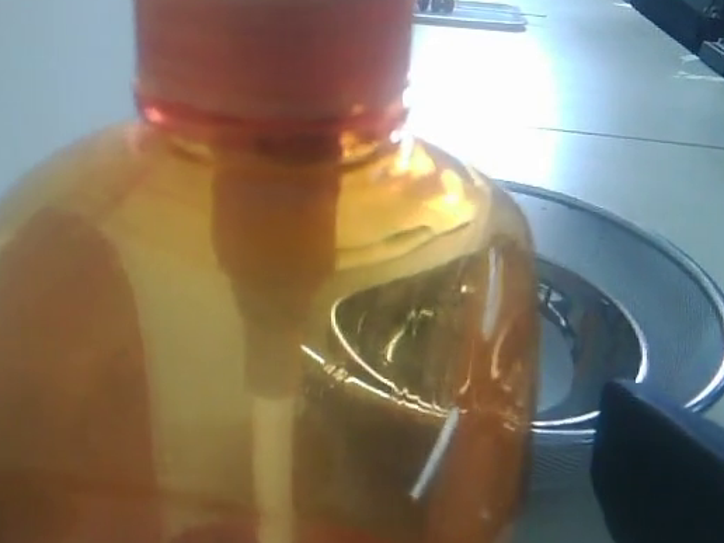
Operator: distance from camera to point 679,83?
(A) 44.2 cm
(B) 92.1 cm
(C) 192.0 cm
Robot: (B) 92.1 cm
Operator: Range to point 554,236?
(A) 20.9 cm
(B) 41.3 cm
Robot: (B) 41.3 cm
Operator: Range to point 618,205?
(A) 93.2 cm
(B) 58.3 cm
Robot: (B) 58.3 cm
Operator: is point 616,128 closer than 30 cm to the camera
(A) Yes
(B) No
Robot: (B) No
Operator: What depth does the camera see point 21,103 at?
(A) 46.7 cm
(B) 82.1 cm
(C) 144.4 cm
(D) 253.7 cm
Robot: (A) 46.7 cm
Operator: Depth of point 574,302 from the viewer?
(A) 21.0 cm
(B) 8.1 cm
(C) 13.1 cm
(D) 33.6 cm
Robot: (D) 33.6 cm
